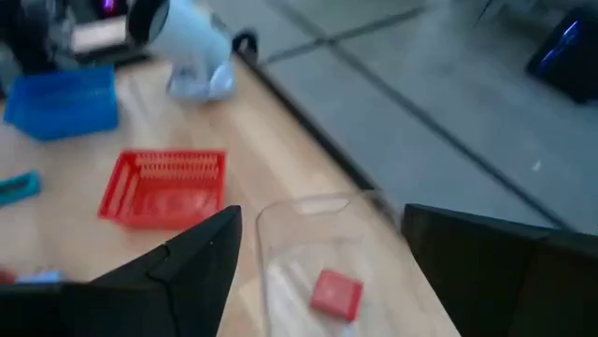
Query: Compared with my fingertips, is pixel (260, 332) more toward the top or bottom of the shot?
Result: Pixel (260, 332) is closer to the bottom edge than the fingertips.
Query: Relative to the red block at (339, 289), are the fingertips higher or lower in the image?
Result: In the image, the fingertips appear higher than the red block at (339, 289).
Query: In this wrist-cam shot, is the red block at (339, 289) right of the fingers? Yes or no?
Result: yes
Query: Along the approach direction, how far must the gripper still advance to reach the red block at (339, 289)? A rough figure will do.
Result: Still 20cm.
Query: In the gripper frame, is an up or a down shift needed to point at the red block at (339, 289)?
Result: Go down.
